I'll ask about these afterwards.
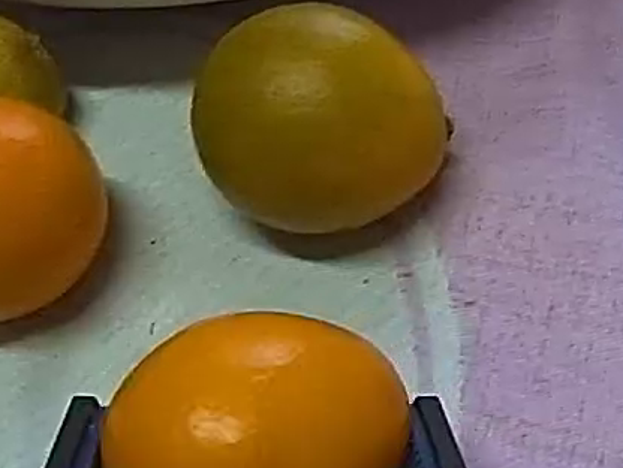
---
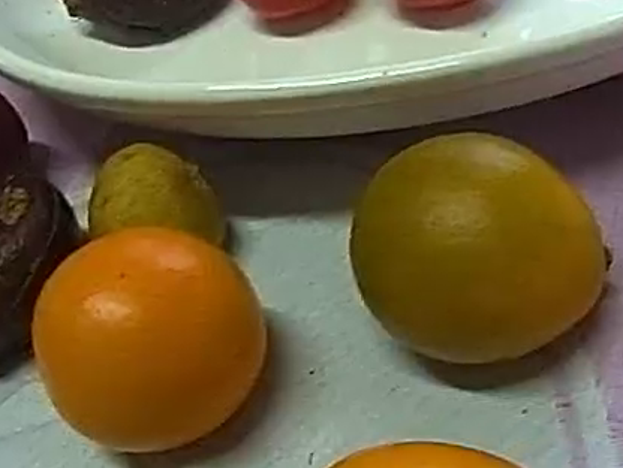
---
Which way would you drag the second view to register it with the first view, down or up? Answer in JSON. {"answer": "up"}
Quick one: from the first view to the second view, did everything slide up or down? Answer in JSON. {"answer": "down"}
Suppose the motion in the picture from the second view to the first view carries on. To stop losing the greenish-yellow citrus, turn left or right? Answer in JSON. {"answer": "left"}
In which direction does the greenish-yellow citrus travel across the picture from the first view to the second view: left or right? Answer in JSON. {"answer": "right"}
